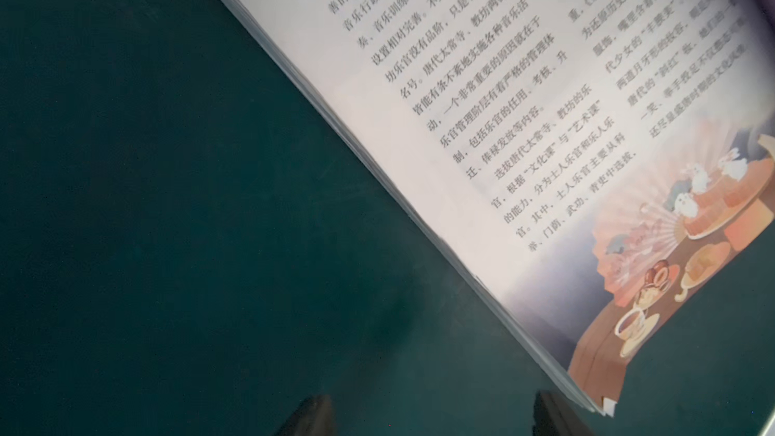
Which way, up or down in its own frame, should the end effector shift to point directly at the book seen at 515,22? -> Up
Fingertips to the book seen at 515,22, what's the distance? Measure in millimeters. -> About 123 millimeters
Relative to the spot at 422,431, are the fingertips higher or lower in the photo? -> Higher
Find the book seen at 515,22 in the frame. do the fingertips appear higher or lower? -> Lower
